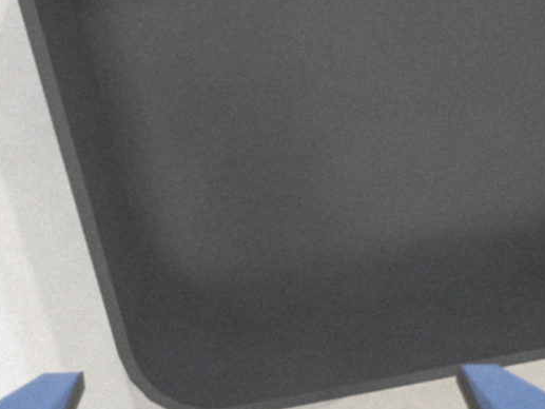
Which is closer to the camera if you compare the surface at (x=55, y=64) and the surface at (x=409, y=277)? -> The surface at (x=55, y=64)
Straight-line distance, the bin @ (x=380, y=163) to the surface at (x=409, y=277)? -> 53 mm
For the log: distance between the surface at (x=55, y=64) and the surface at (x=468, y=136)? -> 164 mm
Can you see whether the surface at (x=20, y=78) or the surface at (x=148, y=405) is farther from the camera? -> The surface at (x=148, y=405)
